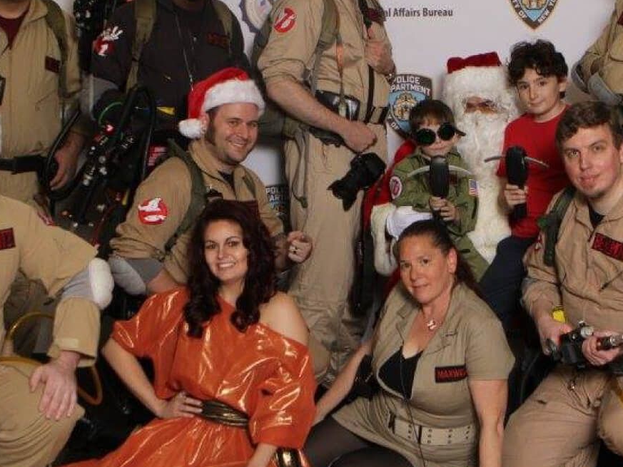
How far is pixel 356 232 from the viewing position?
210 inches

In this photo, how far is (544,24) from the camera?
19.1 feet

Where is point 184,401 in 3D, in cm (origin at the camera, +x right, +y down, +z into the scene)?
(-41, 54, 426)

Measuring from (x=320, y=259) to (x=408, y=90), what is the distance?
3.51 ft

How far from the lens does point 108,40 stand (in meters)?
5.23

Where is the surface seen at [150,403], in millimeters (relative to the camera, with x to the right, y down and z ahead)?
(-525, 556, 4328)

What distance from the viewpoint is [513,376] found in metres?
4.85

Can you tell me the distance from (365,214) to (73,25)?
4.88ft

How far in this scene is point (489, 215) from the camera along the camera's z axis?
200 inches

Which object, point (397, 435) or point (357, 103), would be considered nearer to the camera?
point (397, 435)

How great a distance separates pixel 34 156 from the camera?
5230mm

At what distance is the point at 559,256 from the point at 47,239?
5.67ft

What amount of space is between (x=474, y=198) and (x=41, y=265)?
1747mm

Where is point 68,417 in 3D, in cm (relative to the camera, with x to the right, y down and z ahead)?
(-76, 57, 416)

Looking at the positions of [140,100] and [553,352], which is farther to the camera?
[140,100]

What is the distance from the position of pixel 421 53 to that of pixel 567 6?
0.71 m

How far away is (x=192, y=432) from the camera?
13.8ft

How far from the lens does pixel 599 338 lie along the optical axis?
411 centimetres

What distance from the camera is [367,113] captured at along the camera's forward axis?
17.7 ft

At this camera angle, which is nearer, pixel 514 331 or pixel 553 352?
pixel 553 352

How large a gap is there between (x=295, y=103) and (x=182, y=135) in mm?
465
